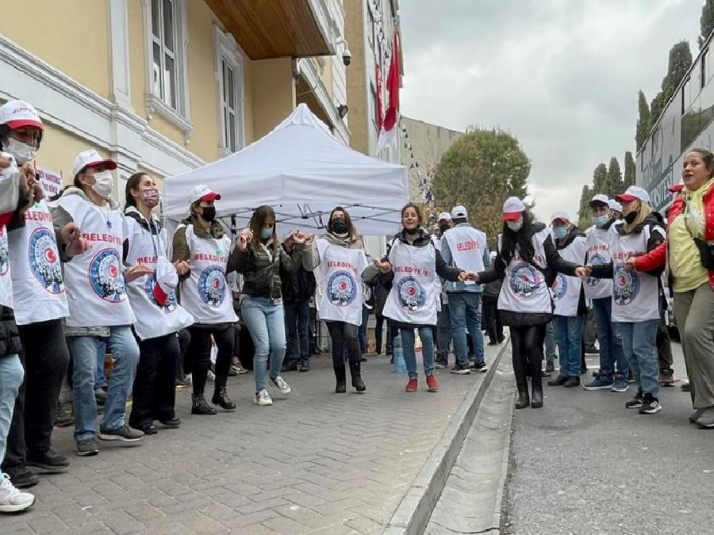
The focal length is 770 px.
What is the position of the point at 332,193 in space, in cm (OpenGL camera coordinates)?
(-28, 87, -907)

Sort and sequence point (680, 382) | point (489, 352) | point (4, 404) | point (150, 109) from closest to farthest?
point (4, 404) < point (680, 382) < point (150, 109) < point (489, 352)

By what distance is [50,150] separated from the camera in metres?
7.40

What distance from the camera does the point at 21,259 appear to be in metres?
4.03

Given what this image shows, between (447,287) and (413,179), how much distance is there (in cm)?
3365

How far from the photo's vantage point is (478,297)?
9923 mm

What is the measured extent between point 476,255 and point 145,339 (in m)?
5.42

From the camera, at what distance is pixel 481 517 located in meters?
4.07

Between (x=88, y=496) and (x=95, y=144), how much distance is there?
17.6ft

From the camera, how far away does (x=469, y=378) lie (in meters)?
9.00

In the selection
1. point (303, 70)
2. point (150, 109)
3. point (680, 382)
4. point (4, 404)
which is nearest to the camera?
point (4, 404)

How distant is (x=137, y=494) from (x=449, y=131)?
74445 millimetres

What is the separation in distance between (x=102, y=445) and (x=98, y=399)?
1663 millimetres

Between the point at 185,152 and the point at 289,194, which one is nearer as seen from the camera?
the point at 289,194

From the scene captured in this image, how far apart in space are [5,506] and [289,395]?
431 cm

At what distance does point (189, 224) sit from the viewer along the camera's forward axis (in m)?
6.50

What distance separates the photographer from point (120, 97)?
9.11 metres

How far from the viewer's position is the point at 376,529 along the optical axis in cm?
334

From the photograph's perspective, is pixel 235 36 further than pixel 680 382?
Yes

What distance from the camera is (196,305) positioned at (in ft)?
21.0

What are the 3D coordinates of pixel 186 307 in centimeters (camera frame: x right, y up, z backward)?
(-142, -34, -641)

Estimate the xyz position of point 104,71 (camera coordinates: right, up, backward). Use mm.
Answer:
(-2919, 2264, -8911)

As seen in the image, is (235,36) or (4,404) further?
(235,36)
